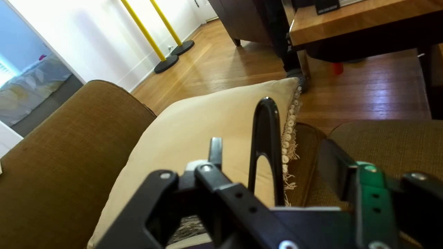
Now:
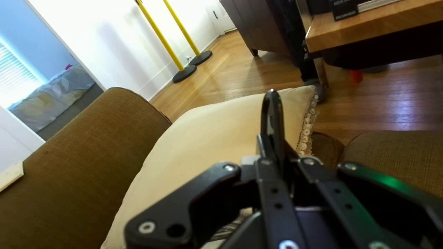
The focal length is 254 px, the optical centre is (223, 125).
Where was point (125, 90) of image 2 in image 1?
[107, 83]
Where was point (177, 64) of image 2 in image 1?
[158, 54]
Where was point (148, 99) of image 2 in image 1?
[130, 91]
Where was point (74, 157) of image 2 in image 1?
[56, 153]
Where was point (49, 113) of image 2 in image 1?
[23, 106]
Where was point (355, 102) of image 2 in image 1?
[335, 92]
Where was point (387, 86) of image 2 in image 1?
[365, 76]
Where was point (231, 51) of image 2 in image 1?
[214, 41]
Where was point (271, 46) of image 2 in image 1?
[254, 36]
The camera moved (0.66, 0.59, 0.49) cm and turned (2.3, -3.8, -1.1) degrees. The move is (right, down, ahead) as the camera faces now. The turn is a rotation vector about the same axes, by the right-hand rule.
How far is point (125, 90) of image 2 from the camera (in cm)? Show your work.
Same point in image 1: (107, 83)
Lens distortion: small
Corrected for the turn = (107, 83) rotated by (-2.3, 3.8, 1.1) degrees = (128, 92)
Parallax in x = 128 − 125 = 3 px, too small to triangulate
Depth by eye ≈ 88.0 cm
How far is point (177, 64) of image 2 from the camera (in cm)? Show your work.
Same point in image 1: (158, 54)
Lens distortion: small
Corrected for the turn = (158, 54) rotated by (-2.3, 3.8, 1.1) degrees = (177, 65)
Parallax in y = 65 − 64 = 1 px, too small to triangulate
Depth by eye ≈ 316.8 cm
